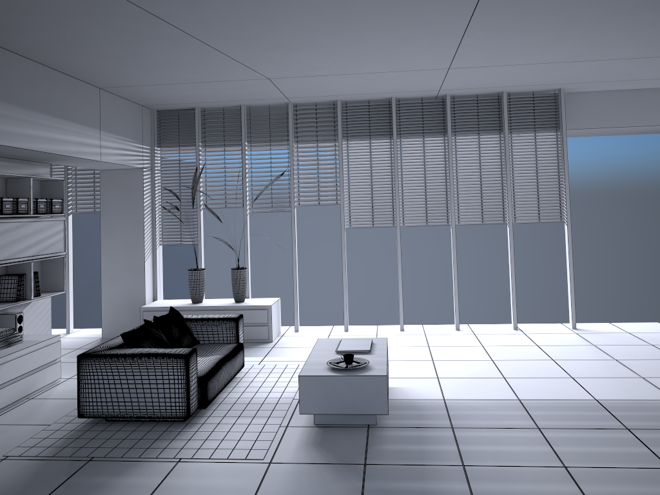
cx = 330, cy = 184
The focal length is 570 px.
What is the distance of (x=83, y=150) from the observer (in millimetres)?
6050

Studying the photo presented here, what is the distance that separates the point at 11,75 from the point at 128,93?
1867 mm

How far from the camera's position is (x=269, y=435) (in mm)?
4050

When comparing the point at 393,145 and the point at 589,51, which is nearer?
the point at 589,51

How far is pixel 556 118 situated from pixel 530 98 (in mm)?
498

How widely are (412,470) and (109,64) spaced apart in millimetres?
4371

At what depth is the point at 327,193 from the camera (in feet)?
25.2

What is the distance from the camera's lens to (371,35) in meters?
4.79

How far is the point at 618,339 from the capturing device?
6.51m

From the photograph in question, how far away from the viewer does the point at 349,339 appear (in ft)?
16.9

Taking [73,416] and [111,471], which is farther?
[73,416]

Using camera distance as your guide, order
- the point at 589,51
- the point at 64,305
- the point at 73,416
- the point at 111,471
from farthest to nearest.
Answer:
the point at 64,305
the point at 589,51
the point at 73,416
the point at 111,471

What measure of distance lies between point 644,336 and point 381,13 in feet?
16.6

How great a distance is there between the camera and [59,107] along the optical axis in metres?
5.64

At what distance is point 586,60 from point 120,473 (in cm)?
553

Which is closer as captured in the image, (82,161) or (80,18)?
(80,18)

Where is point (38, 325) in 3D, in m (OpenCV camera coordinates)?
(-3.15, 1.53, 6.16)

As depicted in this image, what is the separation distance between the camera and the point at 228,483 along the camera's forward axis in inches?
132

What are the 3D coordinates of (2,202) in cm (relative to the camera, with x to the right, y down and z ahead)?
(-301, 16, 522)

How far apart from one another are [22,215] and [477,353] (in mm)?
4850

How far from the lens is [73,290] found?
14.2 metres

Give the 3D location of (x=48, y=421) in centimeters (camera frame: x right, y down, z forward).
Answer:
(-221, 187, 447)

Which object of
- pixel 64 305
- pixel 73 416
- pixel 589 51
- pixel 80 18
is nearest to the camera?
pixel 80 18
